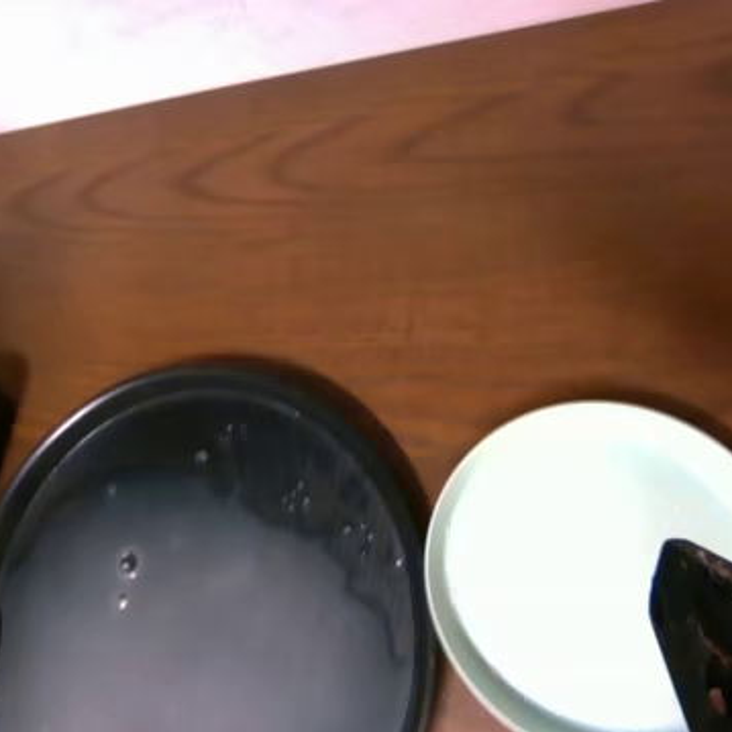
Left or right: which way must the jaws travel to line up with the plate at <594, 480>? Right.
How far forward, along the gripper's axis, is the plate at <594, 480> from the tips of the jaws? 24.8 centimeters.
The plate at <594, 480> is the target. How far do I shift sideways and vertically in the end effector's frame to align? Right 16.5 centimeters, down 14.8 centimeters.
